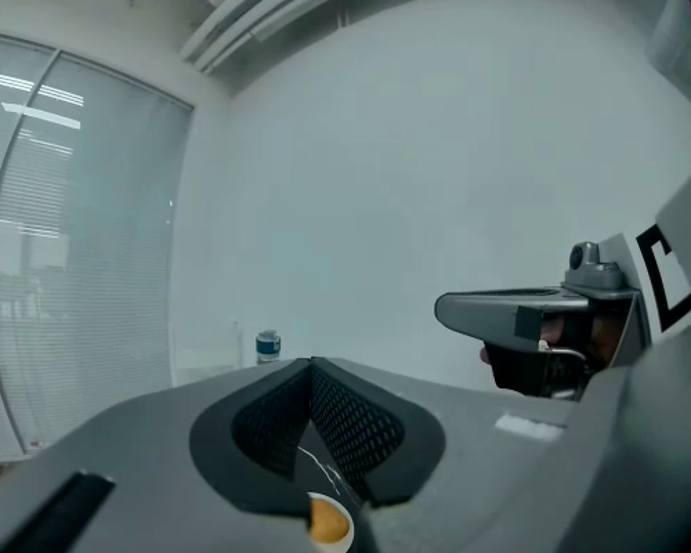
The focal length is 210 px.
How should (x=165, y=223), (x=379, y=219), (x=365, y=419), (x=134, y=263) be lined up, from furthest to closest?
(x=165, y=223), (x=134, y=263), (x=379, y=219), (x=365, y=419)

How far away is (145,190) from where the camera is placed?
863 millimetres

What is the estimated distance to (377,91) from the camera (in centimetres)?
72.5

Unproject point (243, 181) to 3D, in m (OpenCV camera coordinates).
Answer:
(-0.612, -0.576, 1.089)

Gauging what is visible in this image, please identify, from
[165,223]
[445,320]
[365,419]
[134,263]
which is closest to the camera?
[365,419]

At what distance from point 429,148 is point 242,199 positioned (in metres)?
1.019

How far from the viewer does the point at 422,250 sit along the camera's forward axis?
0.685m

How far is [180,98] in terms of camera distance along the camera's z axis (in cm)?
88.8

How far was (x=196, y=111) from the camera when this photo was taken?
102.6cm

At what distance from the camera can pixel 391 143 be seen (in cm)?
71.4

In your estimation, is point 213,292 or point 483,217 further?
point 213,292

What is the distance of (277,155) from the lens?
976mm

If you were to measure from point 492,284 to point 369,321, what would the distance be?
41.8 cm

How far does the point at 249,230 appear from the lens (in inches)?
41.09

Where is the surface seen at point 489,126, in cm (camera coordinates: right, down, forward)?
(52.1, -49.2, 55.3)

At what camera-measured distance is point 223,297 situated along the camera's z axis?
1.133 m

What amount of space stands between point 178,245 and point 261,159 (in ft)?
2.549

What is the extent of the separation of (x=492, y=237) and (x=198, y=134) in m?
1.844

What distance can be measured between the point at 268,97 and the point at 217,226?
964 mm

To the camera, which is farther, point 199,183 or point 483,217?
point 199,183

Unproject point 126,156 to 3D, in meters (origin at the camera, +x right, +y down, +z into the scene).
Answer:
(-1.295, -0.692, 0.707)

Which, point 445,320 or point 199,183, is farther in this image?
point 199,183

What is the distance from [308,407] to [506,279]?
0.664m
